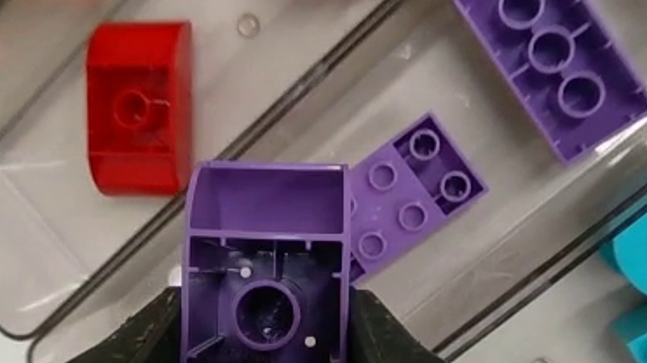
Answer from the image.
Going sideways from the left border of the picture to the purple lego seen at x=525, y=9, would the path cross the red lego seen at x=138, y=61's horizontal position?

yes

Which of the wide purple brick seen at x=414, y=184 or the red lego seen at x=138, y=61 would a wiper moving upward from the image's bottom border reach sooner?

the wide purple brick

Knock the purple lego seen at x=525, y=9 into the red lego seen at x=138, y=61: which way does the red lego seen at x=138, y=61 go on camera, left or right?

left

